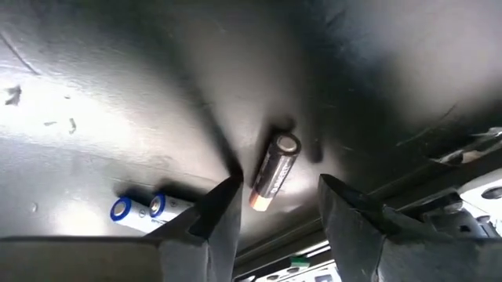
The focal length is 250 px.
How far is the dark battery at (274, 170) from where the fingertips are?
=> Around 2.0 cm
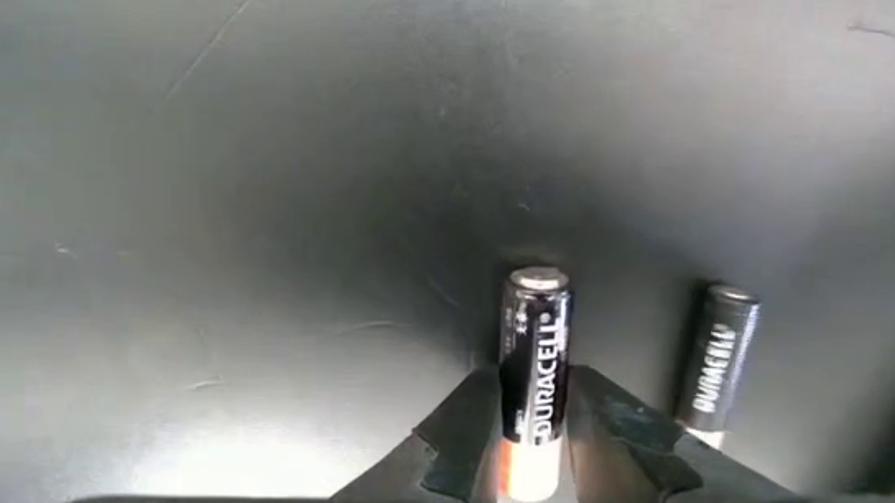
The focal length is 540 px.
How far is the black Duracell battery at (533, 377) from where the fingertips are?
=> Around 1.1 cm
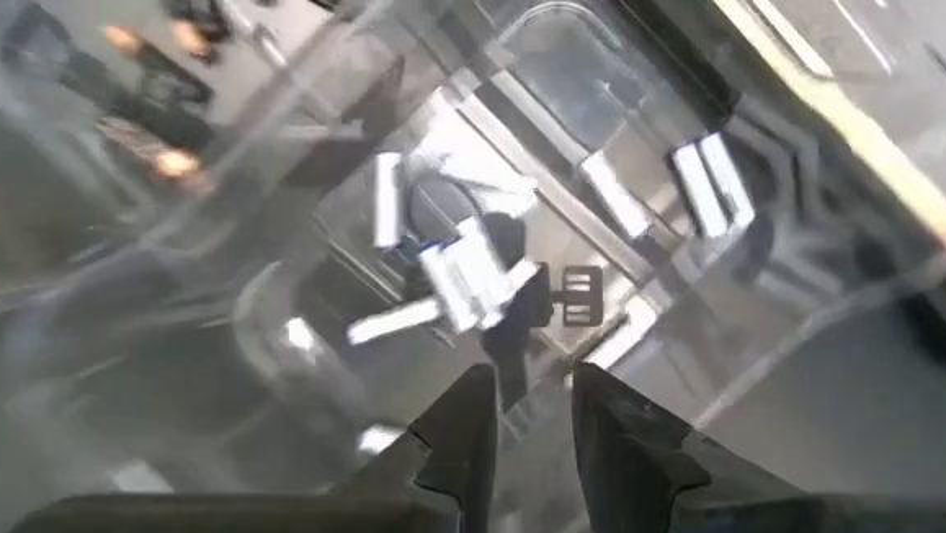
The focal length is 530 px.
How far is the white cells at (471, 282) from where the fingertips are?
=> Around 13.3 cm
